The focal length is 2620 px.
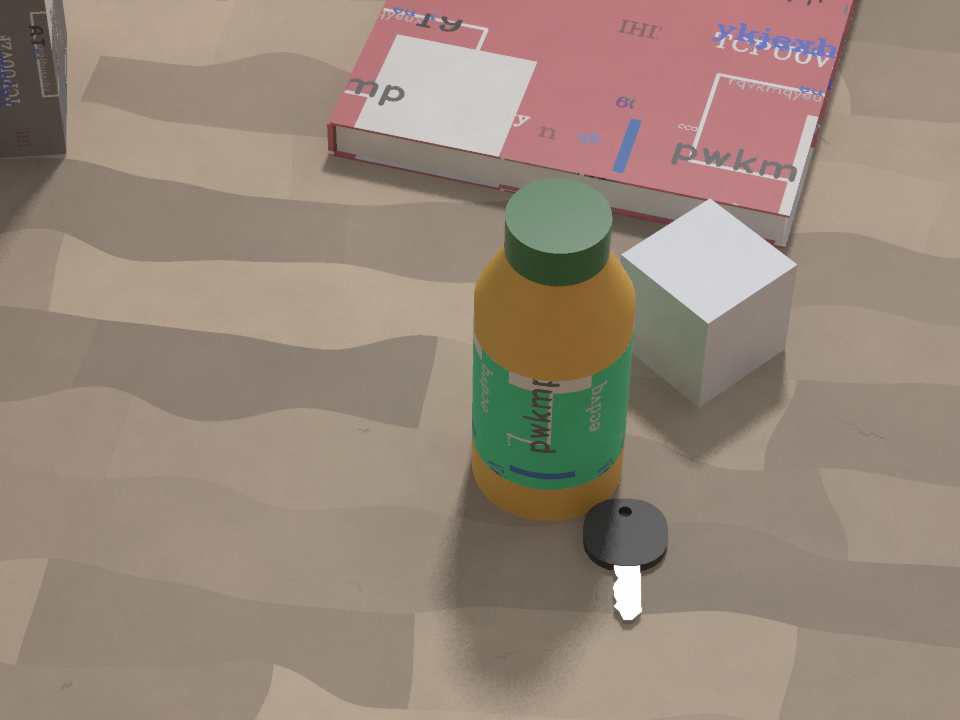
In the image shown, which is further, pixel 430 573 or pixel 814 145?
pixel 814 145

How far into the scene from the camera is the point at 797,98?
90.0 centimetres

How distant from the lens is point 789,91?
35.54 inches

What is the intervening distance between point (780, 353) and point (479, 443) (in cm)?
11.4

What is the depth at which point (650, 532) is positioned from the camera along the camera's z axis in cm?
78.7

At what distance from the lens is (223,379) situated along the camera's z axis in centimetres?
83.1

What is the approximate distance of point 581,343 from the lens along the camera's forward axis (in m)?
0.738

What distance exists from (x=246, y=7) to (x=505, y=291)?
0.846 feet

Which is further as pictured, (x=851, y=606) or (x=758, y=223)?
(x=758, y=223)

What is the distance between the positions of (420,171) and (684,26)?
0.365 feet

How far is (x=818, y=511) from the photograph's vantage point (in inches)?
31.40

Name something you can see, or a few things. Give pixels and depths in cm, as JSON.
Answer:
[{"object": "cube", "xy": [708, 301], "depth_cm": 80.3}, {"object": "key", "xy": [625, 547], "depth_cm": 78.3}]

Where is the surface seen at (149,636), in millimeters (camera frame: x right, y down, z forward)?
(-96, 81, 763)

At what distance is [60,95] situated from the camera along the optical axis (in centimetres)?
88.9

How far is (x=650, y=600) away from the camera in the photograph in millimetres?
774

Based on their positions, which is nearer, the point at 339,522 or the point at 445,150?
the point at 339,522

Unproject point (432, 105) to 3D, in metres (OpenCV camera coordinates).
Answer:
(-0.016, -0.087, 0.896)

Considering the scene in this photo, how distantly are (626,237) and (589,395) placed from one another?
13.3cm
